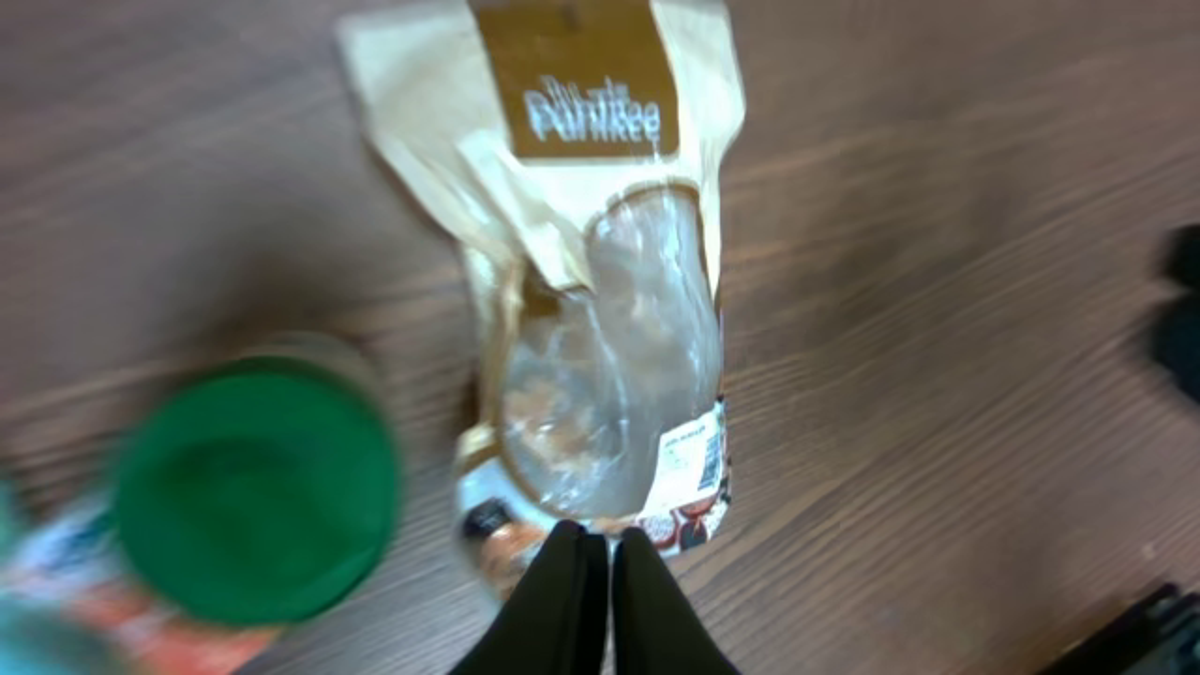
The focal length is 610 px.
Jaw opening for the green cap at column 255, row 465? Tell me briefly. About 6.4 centimetres.
